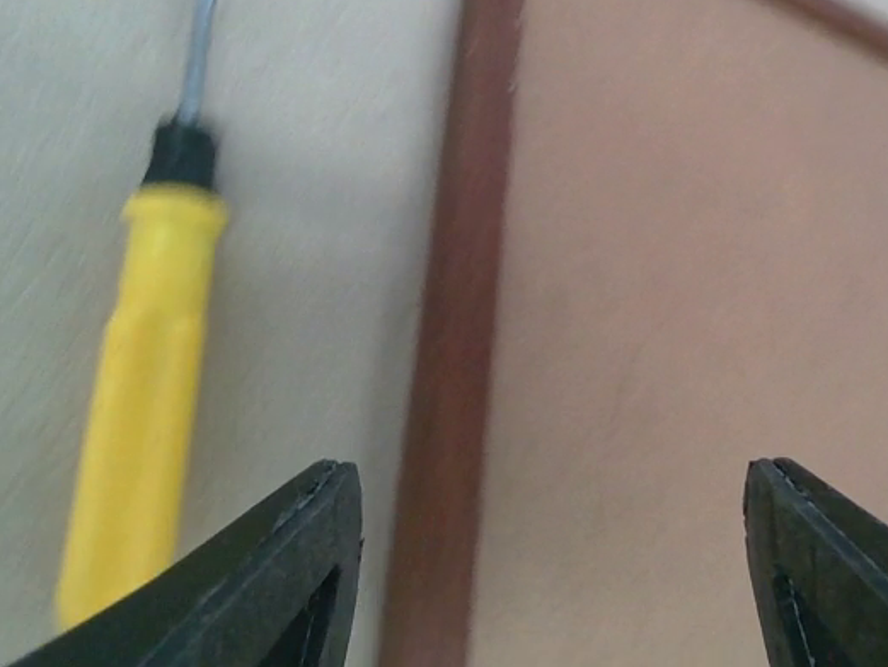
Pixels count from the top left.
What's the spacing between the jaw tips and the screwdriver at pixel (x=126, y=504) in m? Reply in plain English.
Right now, the screwdriver is 0.08 metres from the gripper tips.
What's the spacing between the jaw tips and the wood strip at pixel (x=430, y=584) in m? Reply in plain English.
Right now, the wood strip at pixel (x=430, y=584) is 0.07 metres from the gripper tips.
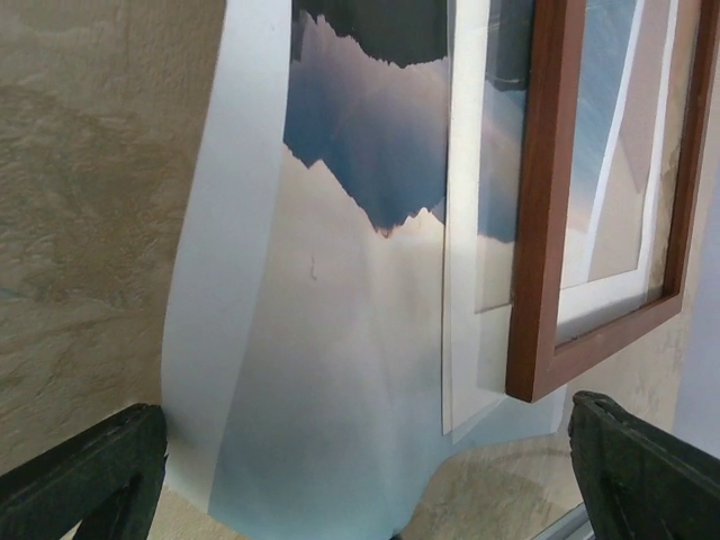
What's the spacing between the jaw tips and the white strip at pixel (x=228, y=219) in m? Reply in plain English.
Right now, the white strip at pixel (x=228, y=219) is 0.06 metres from the gripper tips.
